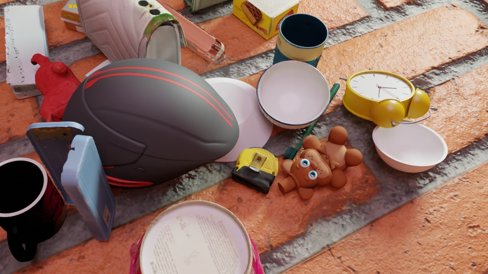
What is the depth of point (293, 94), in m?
0.682
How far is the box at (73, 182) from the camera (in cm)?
52.5
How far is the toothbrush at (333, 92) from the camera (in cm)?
72.6
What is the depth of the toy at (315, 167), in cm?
64.9
